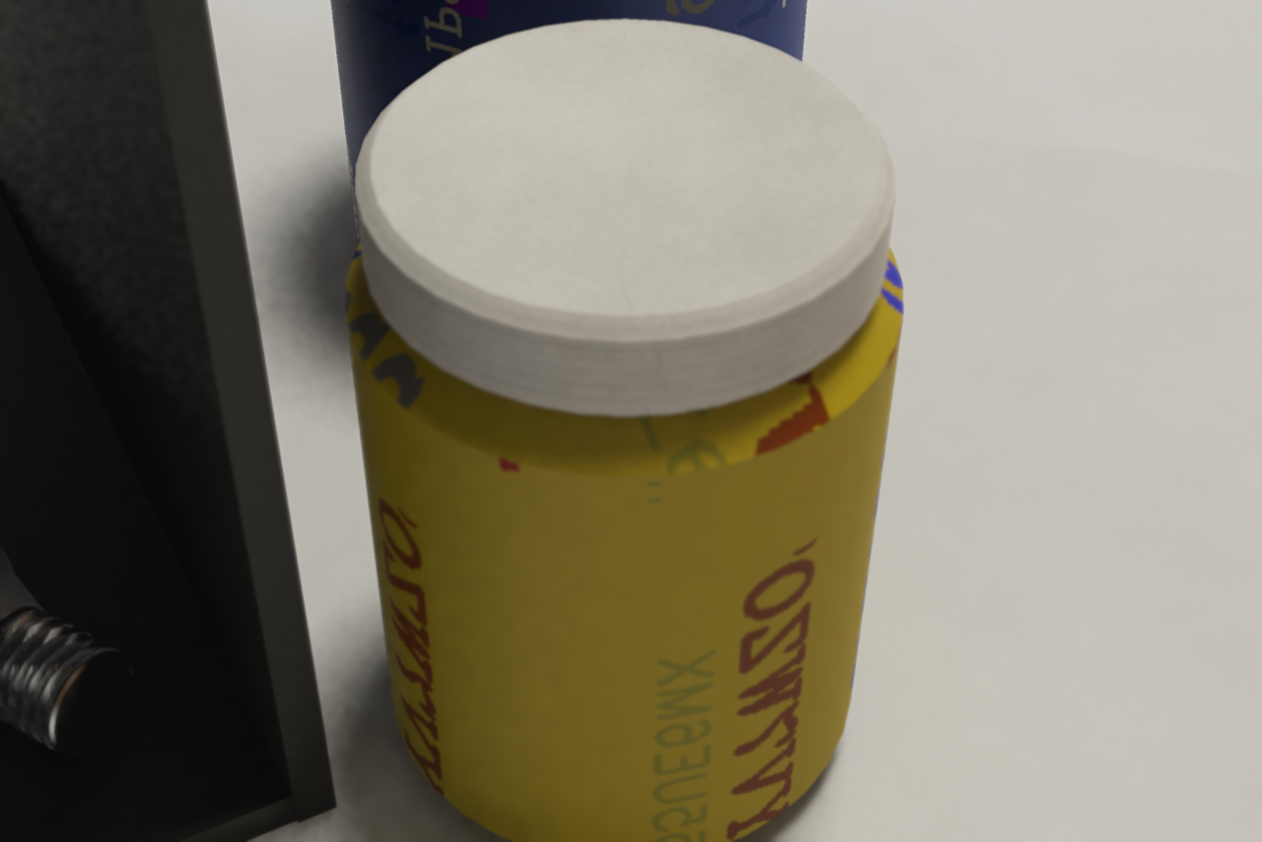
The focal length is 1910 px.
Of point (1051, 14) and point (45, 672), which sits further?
point (1051, 14)

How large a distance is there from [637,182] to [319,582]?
119 mm

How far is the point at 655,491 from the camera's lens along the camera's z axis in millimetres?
223

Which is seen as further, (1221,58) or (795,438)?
(1221,58)

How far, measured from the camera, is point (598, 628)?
0.239 metres

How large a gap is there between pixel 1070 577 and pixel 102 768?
0.523 ft

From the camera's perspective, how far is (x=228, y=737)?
0.289 m

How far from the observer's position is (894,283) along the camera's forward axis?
0.804ft

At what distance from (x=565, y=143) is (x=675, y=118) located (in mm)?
15

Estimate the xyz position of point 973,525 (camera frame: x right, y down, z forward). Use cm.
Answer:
(5.9, 1.8, 33.1)

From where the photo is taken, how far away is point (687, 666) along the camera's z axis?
24.5 centimetres

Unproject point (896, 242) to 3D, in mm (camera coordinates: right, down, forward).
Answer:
(54, -36, 390)

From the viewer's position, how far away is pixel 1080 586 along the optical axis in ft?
1.054

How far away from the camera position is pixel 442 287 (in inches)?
8.49

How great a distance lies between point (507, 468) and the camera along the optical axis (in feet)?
0.733

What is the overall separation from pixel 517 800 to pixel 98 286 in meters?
0.103

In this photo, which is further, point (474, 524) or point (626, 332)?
point (474, 524)
